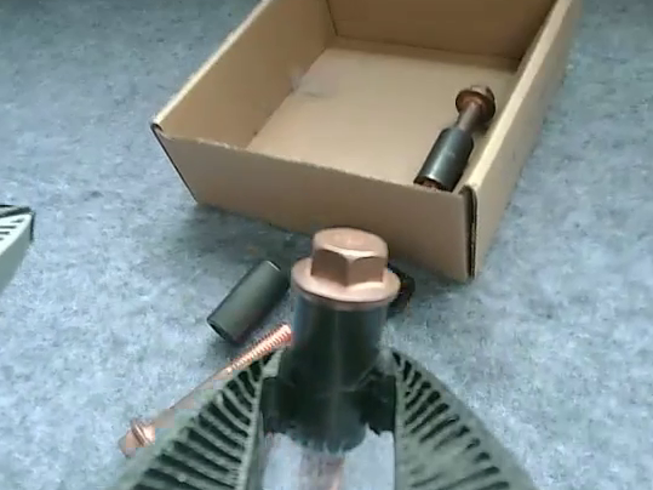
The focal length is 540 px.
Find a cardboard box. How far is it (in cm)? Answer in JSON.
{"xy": [314, 194], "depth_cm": 22.4}
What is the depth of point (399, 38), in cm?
32.8
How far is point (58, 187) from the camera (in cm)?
31.2
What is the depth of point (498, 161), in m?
0.202
